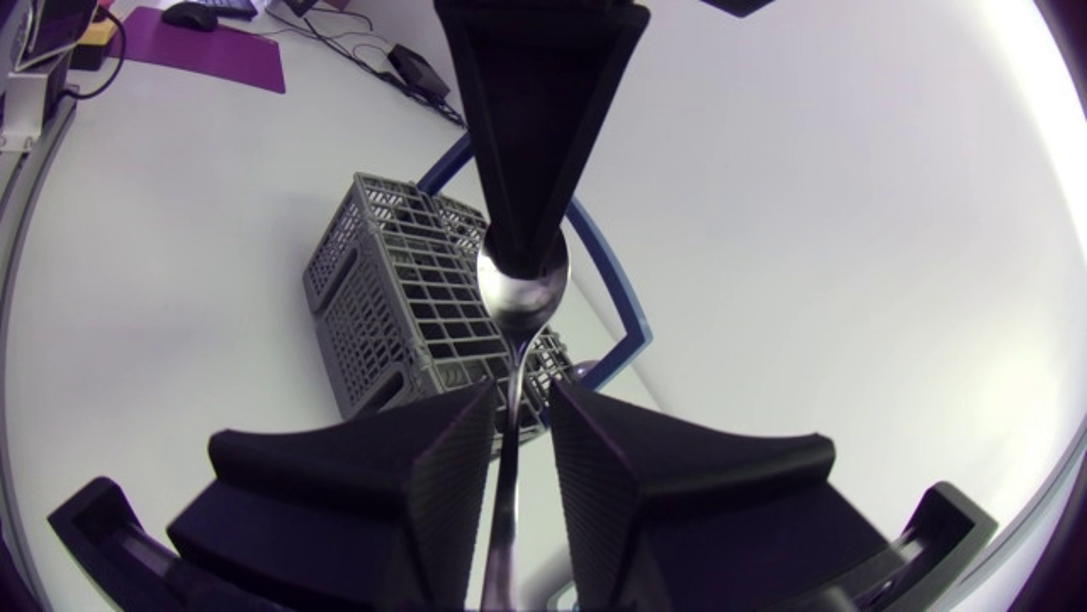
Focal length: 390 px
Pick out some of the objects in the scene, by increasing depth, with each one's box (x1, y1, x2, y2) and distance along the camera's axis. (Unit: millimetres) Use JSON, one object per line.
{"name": "gray plastic cutlery basket", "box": [304, 173, 572, 452], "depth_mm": 221}
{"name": "black power adapter", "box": [387, 44, 450, 100], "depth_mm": 918}

